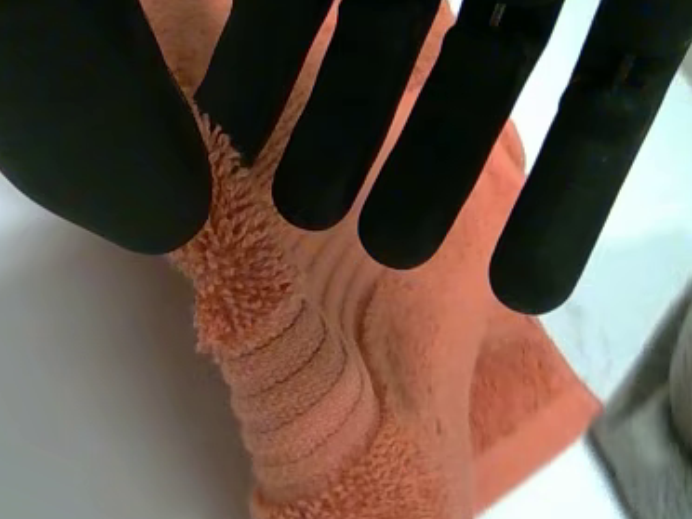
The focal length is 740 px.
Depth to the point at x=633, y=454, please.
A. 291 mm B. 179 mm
A
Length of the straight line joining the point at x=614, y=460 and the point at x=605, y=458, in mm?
4 mm.
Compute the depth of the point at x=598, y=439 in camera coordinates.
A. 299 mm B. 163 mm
A
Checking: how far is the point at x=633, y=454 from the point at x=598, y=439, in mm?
14 mm.
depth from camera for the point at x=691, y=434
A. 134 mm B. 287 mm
B
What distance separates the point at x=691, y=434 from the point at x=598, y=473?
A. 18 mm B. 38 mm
B
